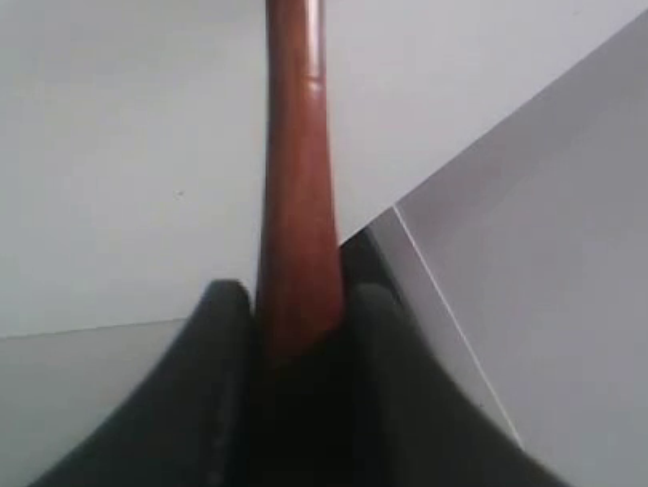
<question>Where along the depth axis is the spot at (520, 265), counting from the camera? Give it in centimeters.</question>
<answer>96.6</answer>
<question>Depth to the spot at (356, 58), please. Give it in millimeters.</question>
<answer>423</answer>
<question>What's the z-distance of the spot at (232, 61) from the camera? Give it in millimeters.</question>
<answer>374</answer>
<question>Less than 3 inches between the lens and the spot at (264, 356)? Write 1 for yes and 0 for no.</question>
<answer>0</answer>
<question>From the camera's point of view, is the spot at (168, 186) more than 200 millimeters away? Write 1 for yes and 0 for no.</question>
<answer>1</answer>
